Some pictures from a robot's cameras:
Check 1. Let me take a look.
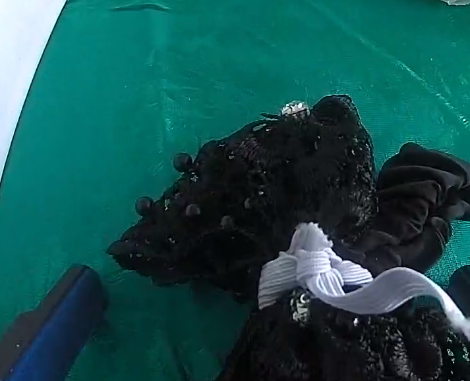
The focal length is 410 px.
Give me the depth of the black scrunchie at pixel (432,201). Close to 9.5 cm.
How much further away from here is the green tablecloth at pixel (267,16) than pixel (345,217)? About 8.3 cm.
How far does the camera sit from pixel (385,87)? Depth: 14.7 cm.
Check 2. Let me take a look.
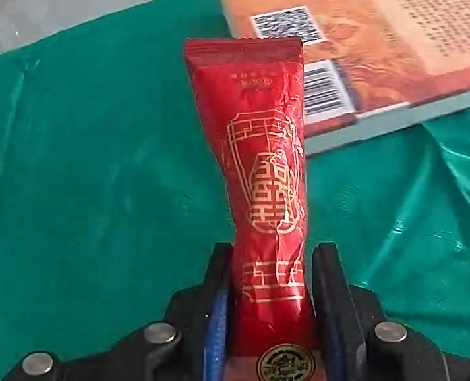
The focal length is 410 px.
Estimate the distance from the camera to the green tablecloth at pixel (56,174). About 20.9 cm.
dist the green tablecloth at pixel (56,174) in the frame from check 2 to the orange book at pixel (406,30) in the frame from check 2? About 20.3 cm, straight-line.
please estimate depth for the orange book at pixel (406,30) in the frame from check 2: The depth is 18.8 cm.
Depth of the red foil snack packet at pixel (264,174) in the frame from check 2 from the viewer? 10.2 cm, roughly.
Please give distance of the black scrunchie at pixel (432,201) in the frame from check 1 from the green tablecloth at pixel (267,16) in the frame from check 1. I get 12.0 cm.
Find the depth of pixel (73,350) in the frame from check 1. Its depth is about 9.2 cm.
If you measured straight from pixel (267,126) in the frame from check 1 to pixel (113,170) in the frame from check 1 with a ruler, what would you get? Looks like 5.9 cm.
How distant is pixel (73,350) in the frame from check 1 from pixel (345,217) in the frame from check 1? ~7.5 cm
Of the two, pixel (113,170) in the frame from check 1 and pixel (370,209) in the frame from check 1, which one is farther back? It would be pixel (113,170) in the frame from check 1.
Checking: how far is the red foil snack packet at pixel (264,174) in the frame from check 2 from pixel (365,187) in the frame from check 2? They're about 8.4 cm apart.
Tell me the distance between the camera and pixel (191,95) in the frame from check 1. It's roughly 15.2 cm from the lens.
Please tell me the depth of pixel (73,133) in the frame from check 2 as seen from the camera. Estimated at 22.3 cm.
